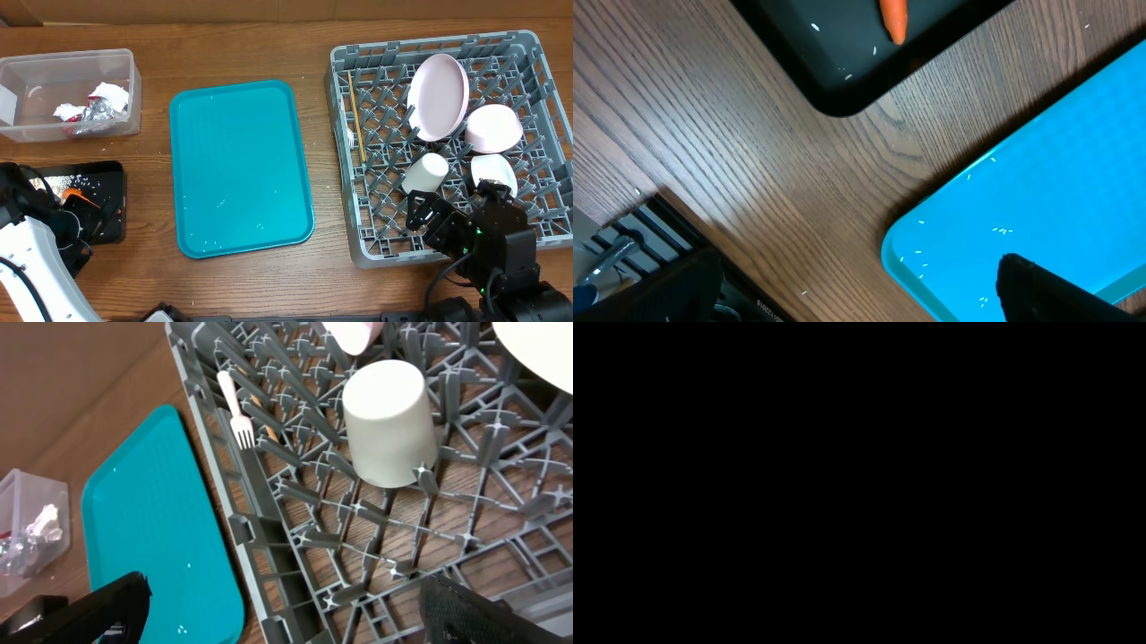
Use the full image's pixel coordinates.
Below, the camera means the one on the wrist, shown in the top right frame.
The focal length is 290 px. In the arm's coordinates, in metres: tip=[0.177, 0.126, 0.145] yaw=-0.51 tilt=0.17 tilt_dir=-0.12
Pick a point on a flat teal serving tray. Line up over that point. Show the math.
Flat teal serving tray: pixel (1038, 197)
Spot straight below the gripper: (830, 130)
Error right in the image ~ 0.208 m
Error up in the image ~ -0.076 m
Image right, in the arm's axes = (cos(yaw), sin(yaw)) = (cos(-0.51), sin(-0.51)) = (0.873, -0.488)
Image up, in the arm's axes = (-sin(yaw), cos(yaw)) = (0.488, 0.873)
Move = error right * image right + error up * image up = 0.208 * (0.873, -0.488) + (-0.076) * (0.488, 0.873) = (0.144, -0.168) m
New position = tip + move = (0.177, 0.126) + (0.144, -0.168) = (0.321, -0.042) m
Length of the move = sqrt(0.144**2 + (-0.168)**2) = 0.221 m
Lined up to begin with (within 0.02 m)? 0.221 >= 0.02, so no
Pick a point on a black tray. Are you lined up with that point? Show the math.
Black tray: pixel (841, 61)
Spot straight below the gripper: (830, 130)
Error right in the image ~ 0.009 m
Error up in the image ~ 0.053 m
Image right, in the arm's axes = (cos(yaw), sin(yaw)) = (cos(-0.51), sin(-0.51)) = (0.873, -0.488)
Image up, in the arm's axes = (-sin(yaw), cos(yaw)) = (0.488, 0.873)
Move = error right * image right + error up * image up = 0.009 * (0.873, -0.488) + 0.053 * (0.488, 0.873) = (0.034, 0.042) m
New position = tip + move = (0.177, 0.126) + (0.034, 0.042) = (0.211, 0.168) m
Length of the move = sqrt(0.034**2 + 0.042**2) = 0.054 m
Lined up (within 0.02 m)? 0.054 >= 0.02, so no
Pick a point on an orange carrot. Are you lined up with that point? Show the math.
Orange carrot: pixel (892, 16)
Spot straight below the gripper: (830, 130)
Error right in the image ~ 0.043 m
Error up in the image ~ 0.083 m
Image right, in the arm's axes = (cos(yaw), sin(yaw)) = (cos(-0.51), sin(-0.51)) = (0.873, -0.488)
Image up, in the arm's axes = (-sin(yaw), cos(yaw)) = (0.488, 0.873)
Move = error right * image right + error up * image up = 0.043 * (0.873, -0.488) + 0.083 * (0.488, 0.873) = (0.078, 0.051) m
New position = tip + move = (0.177, 0.126) + (0.078, 0.051) = (0.255, 0.177) m
Length of the move = sqrt(0.078**2 + 0.051**2) = 0.093 m
Lined up (within 0.02 m)? 0.093 >= 0.02, so no
